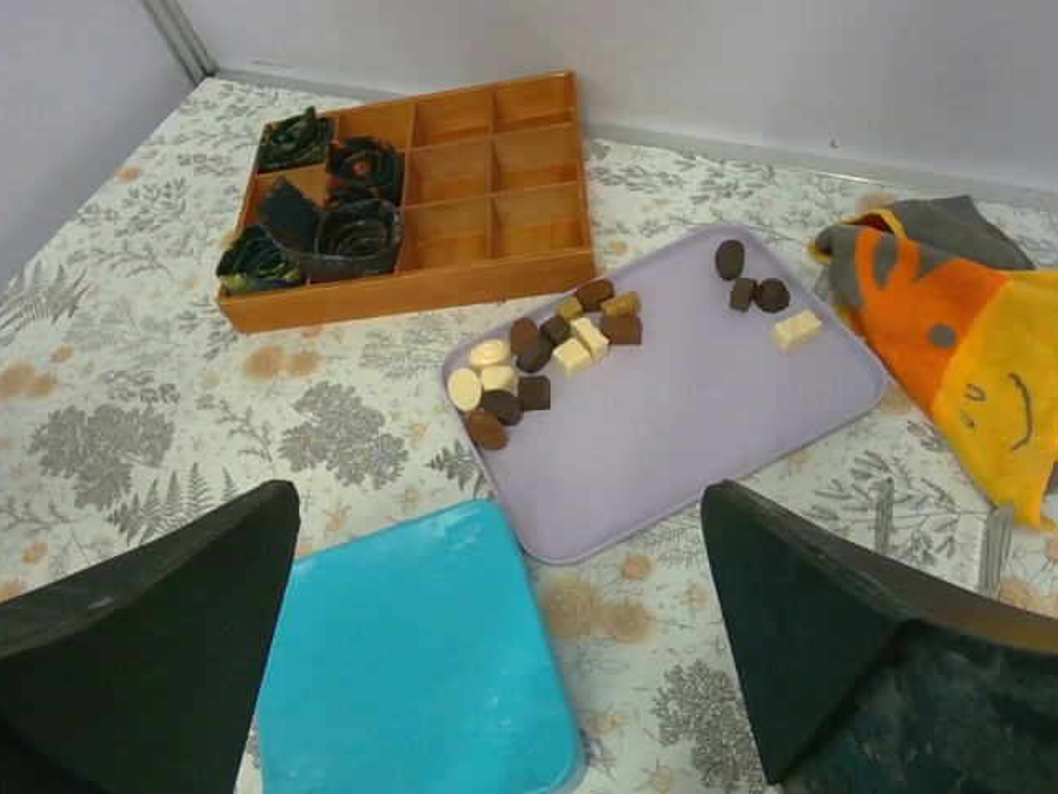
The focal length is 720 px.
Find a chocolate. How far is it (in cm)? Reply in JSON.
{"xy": [733, 248], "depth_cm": 61.1}
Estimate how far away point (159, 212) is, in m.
0.815
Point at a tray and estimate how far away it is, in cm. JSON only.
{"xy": [700, 404], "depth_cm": 55.9}
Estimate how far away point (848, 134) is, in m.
0.663
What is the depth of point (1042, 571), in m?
0.455
